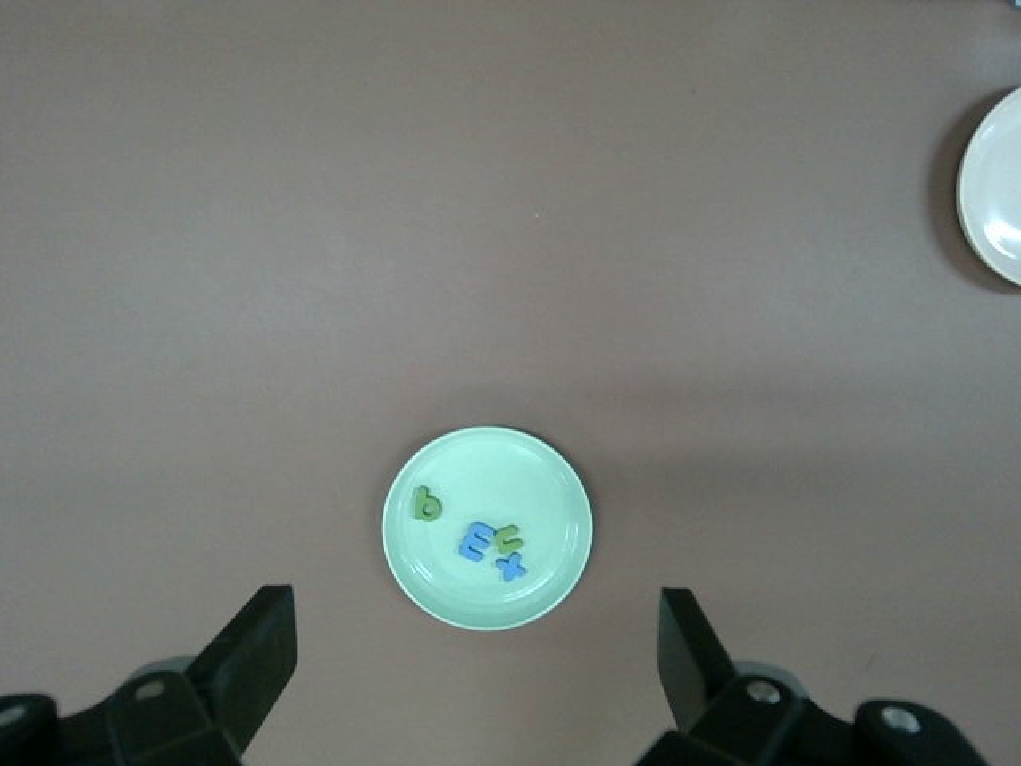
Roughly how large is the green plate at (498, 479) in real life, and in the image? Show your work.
Physical size ≈ 19.9 cm
Opposite edges: (383, 529), (591, 529)
Apparent size = 591 - 383 = 208 px
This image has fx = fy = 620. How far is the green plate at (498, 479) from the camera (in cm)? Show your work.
Depth = focal length · physical size / apparent size = 620 · 19.9 / 208 = 59.3 cm
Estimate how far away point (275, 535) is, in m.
0.611
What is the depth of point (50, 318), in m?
0.586
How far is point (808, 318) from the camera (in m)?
0.605
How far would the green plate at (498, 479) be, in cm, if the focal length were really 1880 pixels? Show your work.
Depth = focal length · physical size / apparent size = 1880 · 19.9 / 208 = 179.9 cm
